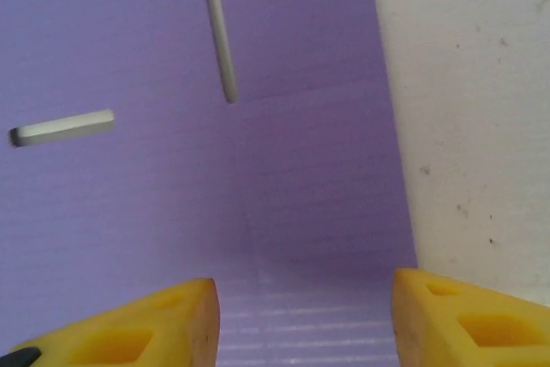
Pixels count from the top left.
**Could you estimate how far the sheet near [301, 197] is from the camera? I need it in cm. No need to be exact.**
The camera is 10 centimeters from the sheet near [301, 197].

